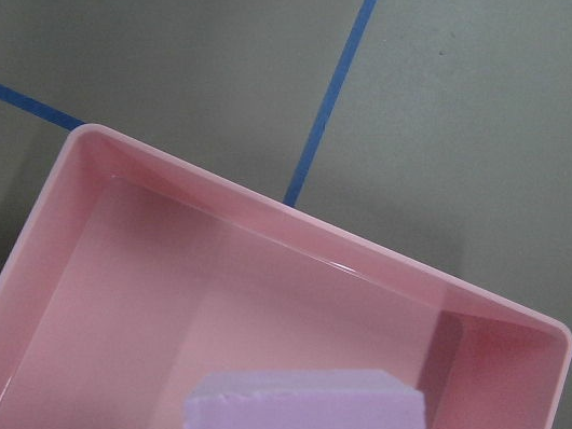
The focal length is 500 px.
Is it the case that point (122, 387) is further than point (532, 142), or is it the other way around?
point (532, 142)

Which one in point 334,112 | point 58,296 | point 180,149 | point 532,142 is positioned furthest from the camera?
point 532,142

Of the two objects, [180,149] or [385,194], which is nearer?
[180,149]

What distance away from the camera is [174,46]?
1.257ft

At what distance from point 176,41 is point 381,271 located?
23.3 cm

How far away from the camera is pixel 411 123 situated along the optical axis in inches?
16.52

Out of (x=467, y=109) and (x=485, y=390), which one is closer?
(x=485, y=390)

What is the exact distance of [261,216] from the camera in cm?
32.1

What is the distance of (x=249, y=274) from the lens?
37.7cm

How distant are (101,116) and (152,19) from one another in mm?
86

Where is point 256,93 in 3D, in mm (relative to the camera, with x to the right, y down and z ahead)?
(-24, -96, 394)

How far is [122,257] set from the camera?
359 mm

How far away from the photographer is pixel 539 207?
0.438m

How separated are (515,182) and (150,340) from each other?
32.5 centimetres

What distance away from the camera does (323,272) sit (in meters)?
0.389

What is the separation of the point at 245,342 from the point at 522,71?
33.3 centimetres

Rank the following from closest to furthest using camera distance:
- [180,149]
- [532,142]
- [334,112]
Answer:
[180,149]
[334,112]
[532,142]

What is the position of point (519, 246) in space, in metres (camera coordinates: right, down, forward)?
(0.197, 0.027, 0.431)

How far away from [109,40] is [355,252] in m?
0.243

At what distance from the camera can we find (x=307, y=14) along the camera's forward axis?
0.408m

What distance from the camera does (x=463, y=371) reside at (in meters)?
0.397

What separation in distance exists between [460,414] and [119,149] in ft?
1.016

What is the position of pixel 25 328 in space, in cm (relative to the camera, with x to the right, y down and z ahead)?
(-16.9, 7.4, 32.0)
